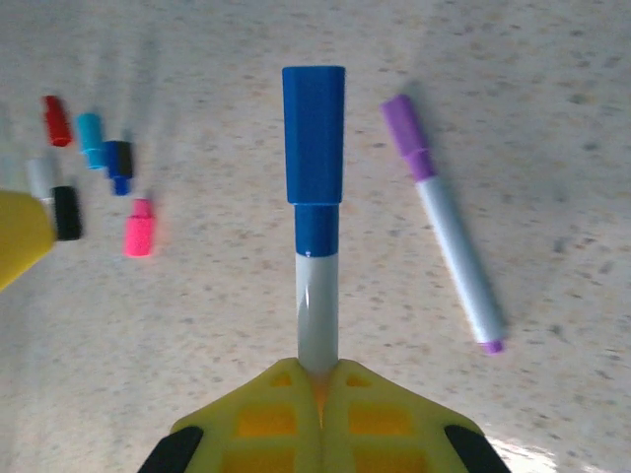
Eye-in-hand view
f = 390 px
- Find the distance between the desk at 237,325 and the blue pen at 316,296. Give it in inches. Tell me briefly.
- 5.7 inches
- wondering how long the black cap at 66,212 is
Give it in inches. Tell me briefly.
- Roughly 1.5 inches at its longest.
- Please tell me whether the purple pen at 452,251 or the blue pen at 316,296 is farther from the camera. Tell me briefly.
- The purple pen is further.
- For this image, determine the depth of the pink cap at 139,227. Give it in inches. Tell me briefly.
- It's 9.2 inches away.
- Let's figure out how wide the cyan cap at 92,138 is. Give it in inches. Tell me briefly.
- Best guess: 0.6 inches.
